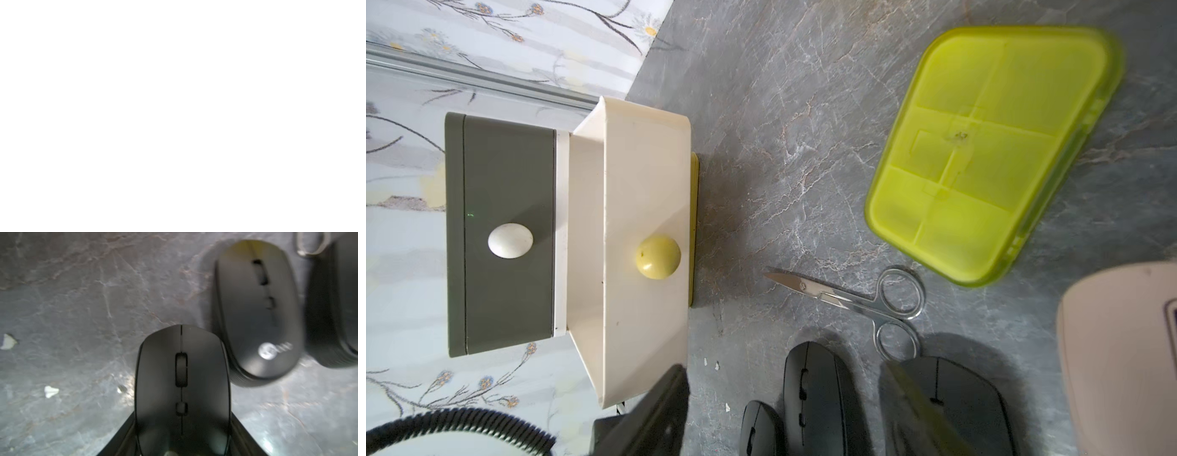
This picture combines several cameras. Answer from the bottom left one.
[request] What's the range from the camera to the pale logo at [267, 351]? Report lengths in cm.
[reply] 7.9 cm
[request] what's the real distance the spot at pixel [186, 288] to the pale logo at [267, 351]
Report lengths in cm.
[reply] 6.8 cm
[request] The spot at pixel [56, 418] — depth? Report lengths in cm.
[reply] 9.6 cm
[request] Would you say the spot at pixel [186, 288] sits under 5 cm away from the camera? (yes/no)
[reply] No
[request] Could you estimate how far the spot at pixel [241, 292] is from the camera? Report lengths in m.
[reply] 0.079 m
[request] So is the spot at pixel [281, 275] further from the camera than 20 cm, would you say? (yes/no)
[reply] No
